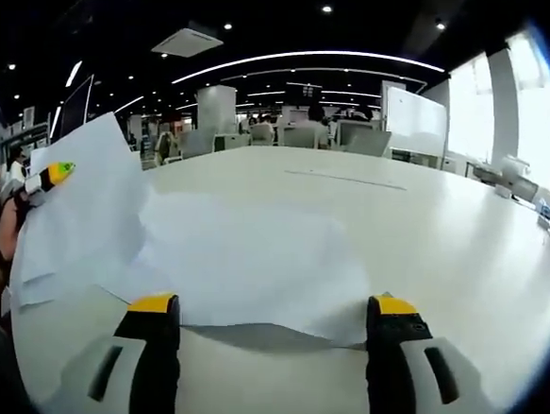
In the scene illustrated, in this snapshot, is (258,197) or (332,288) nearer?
(332,288)

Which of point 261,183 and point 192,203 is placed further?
point 261,183

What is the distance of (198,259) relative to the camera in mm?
163

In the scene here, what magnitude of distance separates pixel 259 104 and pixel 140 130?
11.753 feet

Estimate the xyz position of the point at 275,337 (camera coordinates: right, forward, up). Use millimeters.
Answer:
(0, 96, -75)

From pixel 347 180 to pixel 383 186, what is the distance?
0.085 meters

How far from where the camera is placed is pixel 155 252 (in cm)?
16.7

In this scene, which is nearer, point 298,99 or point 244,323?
point 244,323

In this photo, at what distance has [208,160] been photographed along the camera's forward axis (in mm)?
697

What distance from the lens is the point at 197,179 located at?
430 millimetres

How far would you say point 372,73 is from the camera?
13.103 ft

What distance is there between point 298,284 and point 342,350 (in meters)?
0.062

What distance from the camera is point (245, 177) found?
1.443 ft

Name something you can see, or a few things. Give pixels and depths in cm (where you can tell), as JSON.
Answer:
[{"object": "whiteboard", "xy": [413, 121], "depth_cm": 146.2}, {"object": "white table", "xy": [460, 254]}]

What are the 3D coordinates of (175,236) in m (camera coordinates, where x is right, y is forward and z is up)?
(-0.109, 0.198, -0.033)

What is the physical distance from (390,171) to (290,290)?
59.4 cm

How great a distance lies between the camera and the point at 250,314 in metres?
0.113

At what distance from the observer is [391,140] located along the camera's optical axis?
5.050 feet
